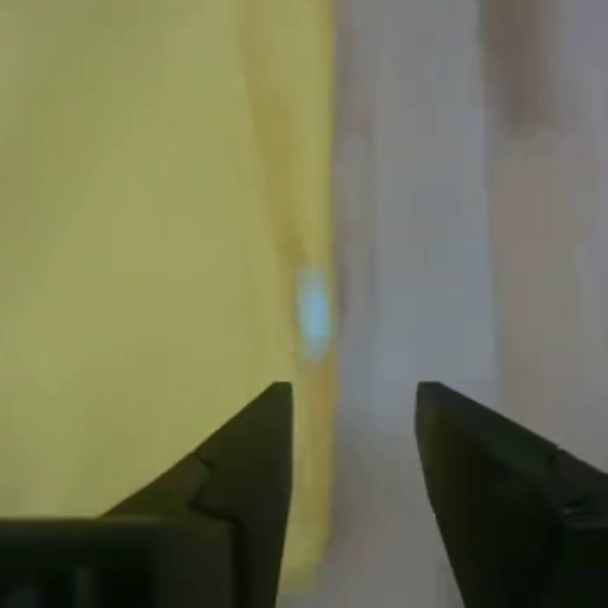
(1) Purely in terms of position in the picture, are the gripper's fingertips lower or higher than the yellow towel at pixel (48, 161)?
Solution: Lower.
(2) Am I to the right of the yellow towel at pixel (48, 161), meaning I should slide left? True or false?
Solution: True.
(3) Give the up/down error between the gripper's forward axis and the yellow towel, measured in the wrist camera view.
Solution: Up 0.036 m.
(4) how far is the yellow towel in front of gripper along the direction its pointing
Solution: Around 0.104 m.
